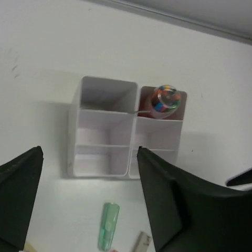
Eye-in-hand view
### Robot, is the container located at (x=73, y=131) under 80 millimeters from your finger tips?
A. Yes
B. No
B

